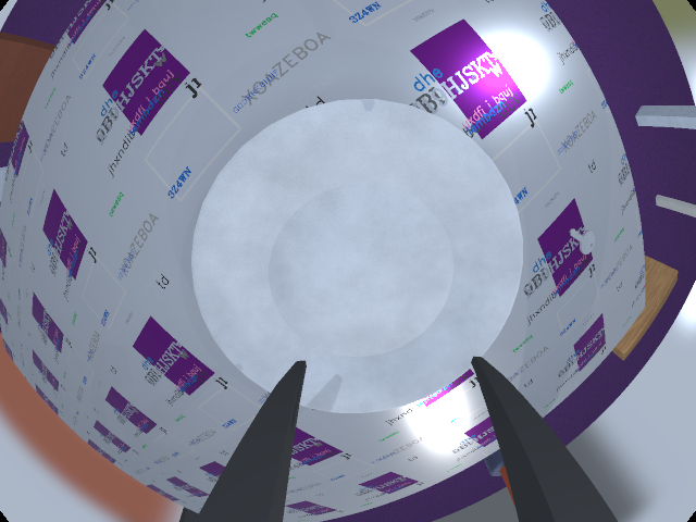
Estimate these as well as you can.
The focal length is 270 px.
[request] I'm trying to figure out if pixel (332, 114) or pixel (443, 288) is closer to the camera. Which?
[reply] pixel (332, 114)
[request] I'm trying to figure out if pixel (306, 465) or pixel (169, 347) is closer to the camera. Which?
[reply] pixel (169, 347)
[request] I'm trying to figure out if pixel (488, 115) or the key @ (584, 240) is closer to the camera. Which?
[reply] pixel (488, 115)
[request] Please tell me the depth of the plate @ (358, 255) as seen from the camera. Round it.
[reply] about 18cm
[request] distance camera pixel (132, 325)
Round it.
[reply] about 20cm
